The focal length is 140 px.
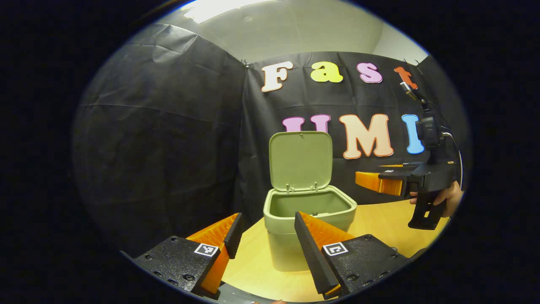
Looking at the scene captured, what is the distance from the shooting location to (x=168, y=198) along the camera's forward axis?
39.4cm

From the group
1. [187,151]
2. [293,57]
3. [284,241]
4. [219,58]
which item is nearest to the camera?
[284,241]

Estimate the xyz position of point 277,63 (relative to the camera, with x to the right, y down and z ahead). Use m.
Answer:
(0.064, -0.826, 0.844)

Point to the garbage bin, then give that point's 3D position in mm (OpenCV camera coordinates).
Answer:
[285,243], at (36, 235, 240)

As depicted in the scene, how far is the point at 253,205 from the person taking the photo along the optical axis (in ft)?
3.293

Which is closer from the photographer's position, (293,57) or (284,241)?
(284,241)

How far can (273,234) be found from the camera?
24.4 centimetres

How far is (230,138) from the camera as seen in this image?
83.4 cm

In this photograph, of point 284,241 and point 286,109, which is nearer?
point 284,241

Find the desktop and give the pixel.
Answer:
(257, 270)

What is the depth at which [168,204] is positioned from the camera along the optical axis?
384 millimetres

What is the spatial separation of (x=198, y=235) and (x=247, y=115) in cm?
97.6

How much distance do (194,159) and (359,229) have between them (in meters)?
0.857

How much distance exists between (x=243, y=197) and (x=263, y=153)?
0.427m

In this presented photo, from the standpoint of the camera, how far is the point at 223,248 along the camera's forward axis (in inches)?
2.67

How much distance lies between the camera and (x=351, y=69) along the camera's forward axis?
624 millimetres

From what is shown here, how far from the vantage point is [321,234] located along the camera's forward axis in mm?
89

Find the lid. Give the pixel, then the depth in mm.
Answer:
(300,160), 382 mm

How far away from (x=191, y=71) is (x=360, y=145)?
3.343ft

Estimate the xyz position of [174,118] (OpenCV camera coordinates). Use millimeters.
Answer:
(-391, -165, 427)
